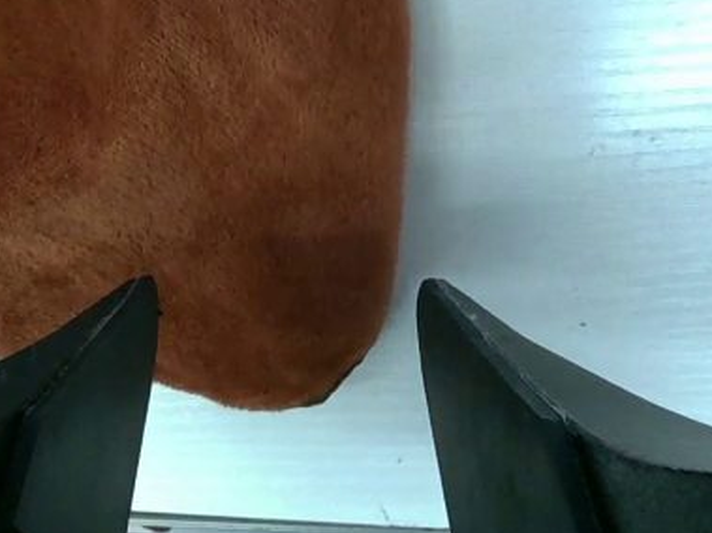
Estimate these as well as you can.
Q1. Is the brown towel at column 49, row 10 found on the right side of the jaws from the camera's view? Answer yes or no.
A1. No.

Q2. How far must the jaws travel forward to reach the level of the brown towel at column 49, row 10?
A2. About 5.4 centimetres.

